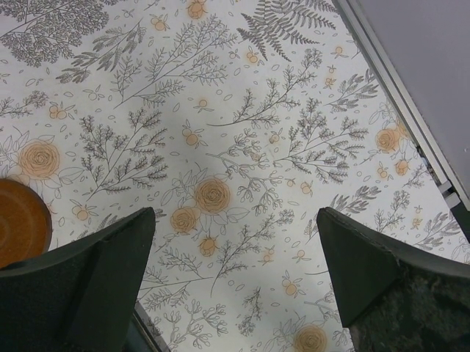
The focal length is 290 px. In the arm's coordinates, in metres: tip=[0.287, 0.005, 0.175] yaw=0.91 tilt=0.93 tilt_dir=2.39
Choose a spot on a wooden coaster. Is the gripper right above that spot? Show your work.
Wooden coaster: at (25, 216)
Spot straight below the gripper: (218, 204)
Offset right in the image ~ -0.192 m
Offset up in the image ~ -0.012 m
Image right, in the arm's axes = (cos(yaw), sin(yaw)) = (cos(0.91), sin(0.91)) = (0.614, 0.790)
Image up, in the arm's axes = (-sin(yaw), cos(yaw)) = (-0.790, 0.614)
Move = offset right * image right + offset up * image up = -0.192 * (0.614, 0.790) + (-0.012) * (-0.790, 0.614) = (-0.108, -0.159) m
New position = tip + move = (0.287, 0.005) + (-0.108, -0.159) = (0.179, -0.154) m
Length of the move = sqrt((-0.108)**2 + (-0.159)**2) = 0.192 m
Lined up (within 0.02 m)? 0.192 >= 0.02, so no
